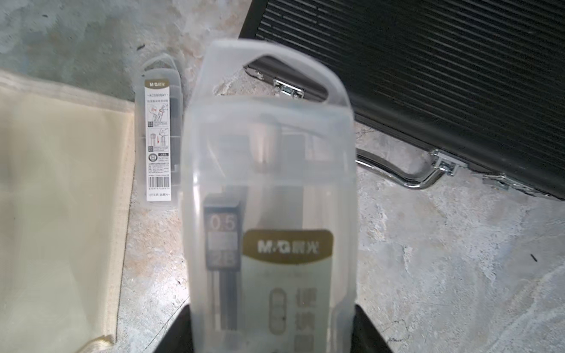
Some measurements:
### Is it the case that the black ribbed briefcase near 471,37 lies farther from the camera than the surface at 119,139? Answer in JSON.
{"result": false}

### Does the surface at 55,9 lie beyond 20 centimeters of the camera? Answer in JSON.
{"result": true}

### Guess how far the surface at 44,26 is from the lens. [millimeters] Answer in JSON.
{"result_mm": 282}

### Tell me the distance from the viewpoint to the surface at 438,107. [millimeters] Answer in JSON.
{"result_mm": 234}

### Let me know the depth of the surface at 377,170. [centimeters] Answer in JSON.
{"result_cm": 28.8}

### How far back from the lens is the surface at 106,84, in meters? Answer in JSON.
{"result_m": 0.287}

